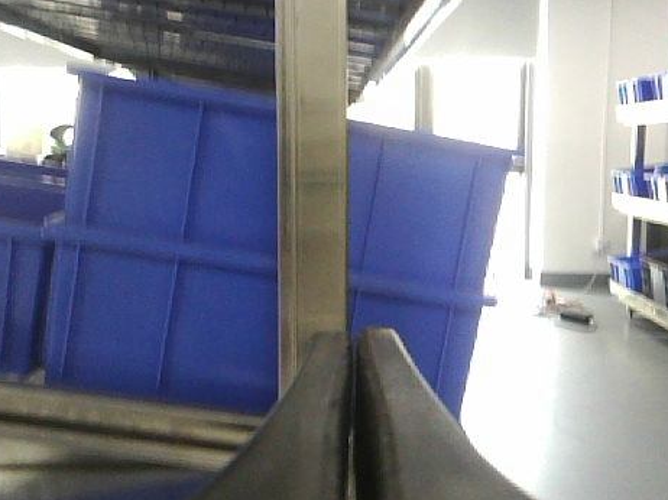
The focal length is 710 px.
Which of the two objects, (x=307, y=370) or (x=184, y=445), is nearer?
(x=307, y=370)

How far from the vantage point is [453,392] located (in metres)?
0.77

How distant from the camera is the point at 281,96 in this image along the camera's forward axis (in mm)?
622

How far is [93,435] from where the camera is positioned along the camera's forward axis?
70.8cm

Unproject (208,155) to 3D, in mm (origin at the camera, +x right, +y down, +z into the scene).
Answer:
(-128, -97, 730)

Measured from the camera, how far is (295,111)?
63.6cm

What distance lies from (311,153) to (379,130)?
0.09m

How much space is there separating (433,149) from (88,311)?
0.39m

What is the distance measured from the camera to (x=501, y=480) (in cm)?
7.4

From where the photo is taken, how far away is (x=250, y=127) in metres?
0.73

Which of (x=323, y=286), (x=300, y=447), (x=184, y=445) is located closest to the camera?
(x=300, y=447)

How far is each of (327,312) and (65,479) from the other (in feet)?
0.89

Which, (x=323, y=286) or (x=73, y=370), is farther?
(x=73, y=370)

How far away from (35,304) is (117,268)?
125 mm

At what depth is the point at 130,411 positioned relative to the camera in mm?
718

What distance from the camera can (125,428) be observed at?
2.367ft

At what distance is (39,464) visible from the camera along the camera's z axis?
0.67 metres

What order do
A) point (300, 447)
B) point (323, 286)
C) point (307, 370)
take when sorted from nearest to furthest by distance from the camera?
point (300, 447), point (307, 370), point (323, 286)

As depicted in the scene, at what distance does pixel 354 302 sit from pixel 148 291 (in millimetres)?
214

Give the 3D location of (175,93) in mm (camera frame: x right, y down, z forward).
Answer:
(-156, -155, 701)

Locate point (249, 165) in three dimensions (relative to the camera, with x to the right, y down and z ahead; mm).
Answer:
(-87, -87, 731)

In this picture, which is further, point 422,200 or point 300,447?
point 422,200

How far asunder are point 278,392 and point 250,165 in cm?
22.9
